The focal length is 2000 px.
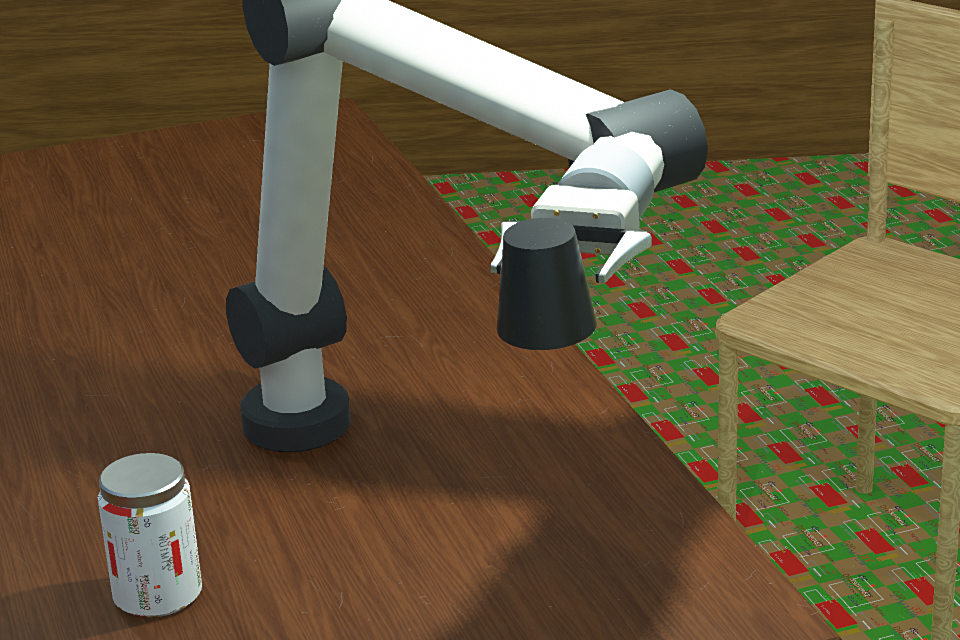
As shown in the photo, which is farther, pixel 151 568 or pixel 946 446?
pixel 946 446

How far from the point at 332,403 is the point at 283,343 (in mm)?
104

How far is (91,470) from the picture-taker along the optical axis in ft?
6.72

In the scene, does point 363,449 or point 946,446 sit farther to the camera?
point 946,446

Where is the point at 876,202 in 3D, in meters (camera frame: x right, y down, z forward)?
(0.616, -0.183, 3.110)

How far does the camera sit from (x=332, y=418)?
6.768 feet

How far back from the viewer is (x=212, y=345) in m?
2.29

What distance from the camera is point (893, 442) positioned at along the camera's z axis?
11.449 ft

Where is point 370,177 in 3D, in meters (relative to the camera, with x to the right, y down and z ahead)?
(-0.149, -0.194, 2.723)

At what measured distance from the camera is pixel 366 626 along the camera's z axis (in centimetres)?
178.0

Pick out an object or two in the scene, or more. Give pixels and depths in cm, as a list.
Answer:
- cup (543,287): 155.2 cm

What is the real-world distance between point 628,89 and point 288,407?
2.67 metres

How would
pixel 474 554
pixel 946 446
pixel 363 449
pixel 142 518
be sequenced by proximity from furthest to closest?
pixel 946 446 > pixel 363 449 > pixel 474 554 > pixel 142 518

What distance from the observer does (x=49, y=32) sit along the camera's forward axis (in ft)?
14.78

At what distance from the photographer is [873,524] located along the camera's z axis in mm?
3258

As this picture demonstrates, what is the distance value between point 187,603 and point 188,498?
0.10m

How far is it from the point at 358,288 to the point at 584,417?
424mm

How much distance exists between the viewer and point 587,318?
157.9cm
